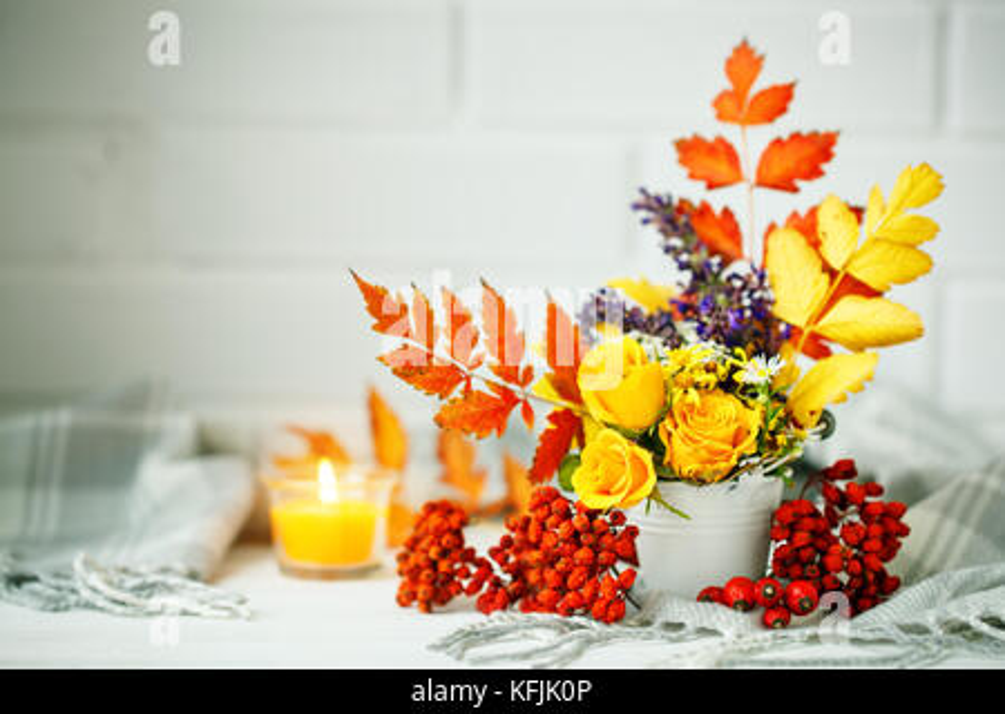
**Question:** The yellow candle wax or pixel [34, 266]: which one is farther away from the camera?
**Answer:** Pixel [34, 266].

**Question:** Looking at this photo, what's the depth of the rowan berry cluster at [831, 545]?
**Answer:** Around 873 mm.

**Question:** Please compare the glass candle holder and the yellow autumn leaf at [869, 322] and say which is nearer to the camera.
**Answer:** The yellow autumn leaf.

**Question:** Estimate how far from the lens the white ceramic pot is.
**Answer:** Around 883 mm.

